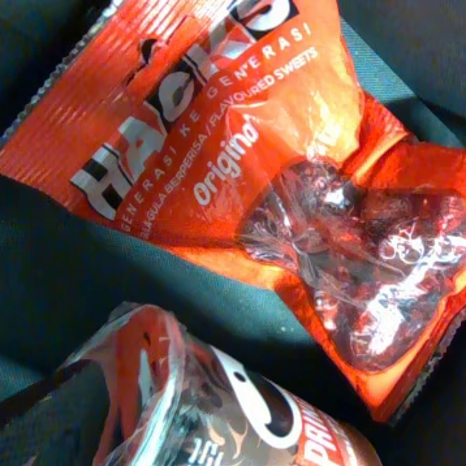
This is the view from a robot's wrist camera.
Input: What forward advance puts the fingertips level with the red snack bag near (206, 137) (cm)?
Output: 4.3 cm
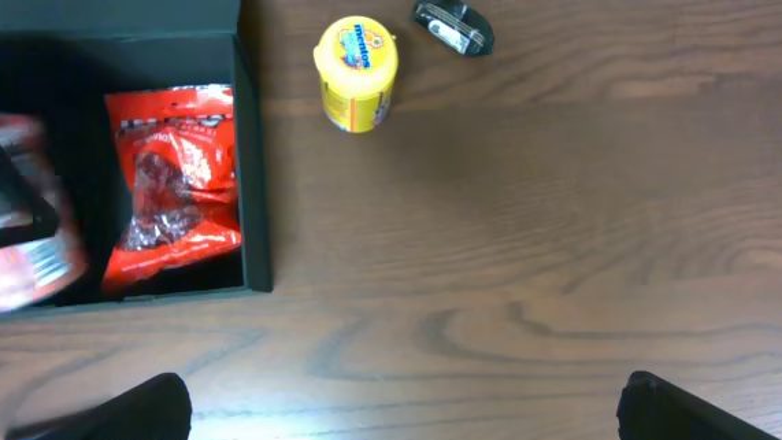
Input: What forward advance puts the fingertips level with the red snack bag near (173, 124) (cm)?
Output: 26.6 cm
